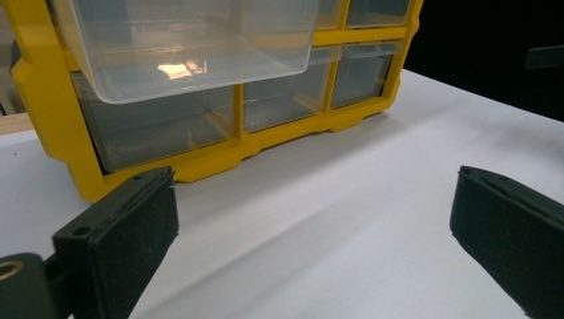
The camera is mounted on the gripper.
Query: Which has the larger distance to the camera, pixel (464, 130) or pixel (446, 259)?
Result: Between pixel (464, 130) and pixel (446, 259), the one lying at greater depth is pixel (464, 130).
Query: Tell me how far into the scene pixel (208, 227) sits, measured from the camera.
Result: The z-distance from the camera to pixel (208, 227) is 22.2 centimetres.
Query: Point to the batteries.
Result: No batteries in view, so I can't say.
